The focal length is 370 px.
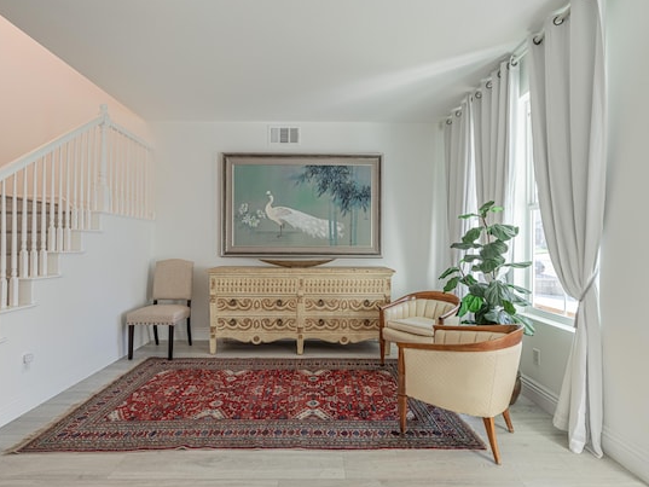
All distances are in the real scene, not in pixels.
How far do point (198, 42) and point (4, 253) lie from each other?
2076 mm

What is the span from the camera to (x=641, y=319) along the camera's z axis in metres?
2.00

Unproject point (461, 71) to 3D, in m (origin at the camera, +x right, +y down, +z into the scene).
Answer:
(1.25, -1.57, 3.45)

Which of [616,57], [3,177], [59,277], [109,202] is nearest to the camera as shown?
[616,57]

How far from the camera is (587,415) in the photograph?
7.40 feet

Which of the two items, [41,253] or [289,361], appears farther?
[289,361]

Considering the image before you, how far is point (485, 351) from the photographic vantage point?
7.02 feet

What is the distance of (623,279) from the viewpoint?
2112 millimetres

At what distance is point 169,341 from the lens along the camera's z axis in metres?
3.90

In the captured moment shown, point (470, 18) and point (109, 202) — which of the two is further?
point (109, 202)

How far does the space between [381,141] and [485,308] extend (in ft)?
9.10

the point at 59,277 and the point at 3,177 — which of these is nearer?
the point at 3,177

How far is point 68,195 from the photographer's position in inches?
131

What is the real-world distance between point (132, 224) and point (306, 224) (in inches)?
79.9

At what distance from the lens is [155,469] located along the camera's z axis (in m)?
2.03

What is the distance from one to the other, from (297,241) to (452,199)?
1923 mm

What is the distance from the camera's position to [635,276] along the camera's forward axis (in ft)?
6.68

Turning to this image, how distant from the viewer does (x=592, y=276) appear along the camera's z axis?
2250 millimetres

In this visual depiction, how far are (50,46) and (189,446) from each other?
127 inches

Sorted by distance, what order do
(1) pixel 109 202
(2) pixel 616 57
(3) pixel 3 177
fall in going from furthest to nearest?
(1) pixel 109 202
(3) pixel 3 177
(2) pixel 616 57

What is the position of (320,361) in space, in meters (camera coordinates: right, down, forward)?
(-0.04, 1.24, 3.92)

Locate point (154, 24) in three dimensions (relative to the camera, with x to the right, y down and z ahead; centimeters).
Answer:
(-122, -157, 268)

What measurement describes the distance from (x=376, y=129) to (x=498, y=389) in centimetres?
357
